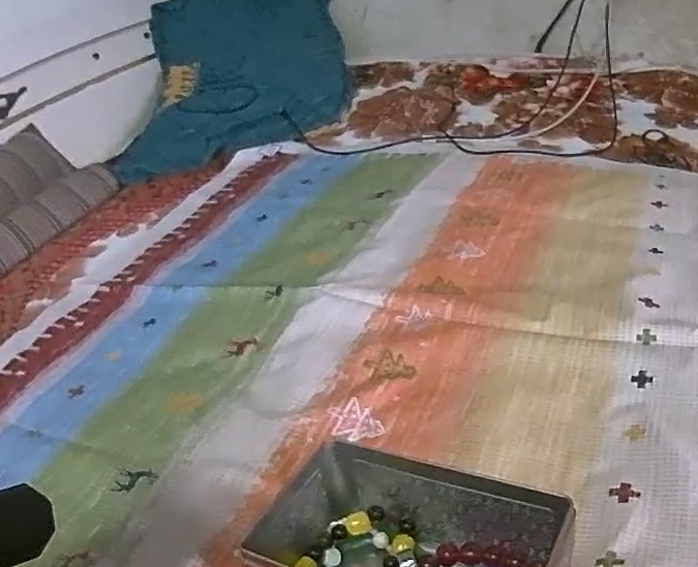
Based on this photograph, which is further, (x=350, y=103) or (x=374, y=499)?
(x=350, y=103)

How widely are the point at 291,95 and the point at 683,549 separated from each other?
1.00 meters

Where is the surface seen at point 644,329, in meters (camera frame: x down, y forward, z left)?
(0.032, 0.479, -0.239)

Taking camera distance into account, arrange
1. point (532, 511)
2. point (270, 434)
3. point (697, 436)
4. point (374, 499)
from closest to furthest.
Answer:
point (532, 511)
point (374, 499)
point (697, 436)
point (270, 434)

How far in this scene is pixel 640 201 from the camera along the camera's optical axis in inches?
27.61

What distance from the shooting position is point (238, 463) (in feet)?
1.36

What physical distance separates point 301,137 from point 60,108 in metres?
0.49

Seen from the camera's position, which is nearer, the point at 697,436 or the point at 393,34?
the point at 697,436

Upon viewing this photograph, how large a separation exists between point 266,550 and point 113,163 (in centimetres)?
92.3

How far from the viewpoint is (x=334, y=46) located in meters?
1.27

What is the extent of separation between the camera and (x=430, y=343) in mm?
512

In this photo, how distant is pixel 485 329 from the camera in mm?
517

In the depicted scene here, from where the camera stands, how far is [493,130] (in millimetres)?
965

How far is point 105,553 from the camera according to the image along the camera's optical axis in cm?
36.3

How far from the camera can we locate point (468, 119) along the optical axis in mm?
1013

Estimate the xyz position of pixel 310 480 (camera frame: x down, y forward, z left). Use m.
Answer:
(0.104, 0.329, 0.022)

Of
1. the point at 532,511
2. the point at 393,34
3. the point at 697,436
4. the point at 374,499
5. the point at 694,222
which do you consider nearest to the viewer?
the point at 532,511

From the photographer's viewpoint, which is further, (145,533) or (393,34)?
(393,34)

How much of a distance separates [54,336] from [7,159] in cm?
49.8

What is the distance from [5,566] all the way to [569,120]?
0.99m

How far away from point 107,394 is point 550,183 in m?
0.56

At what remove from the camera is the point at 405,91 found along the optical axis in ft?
3.75

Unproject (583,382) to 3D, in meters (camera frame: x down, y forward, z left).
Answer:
(0.071, 0.442, -0.172)
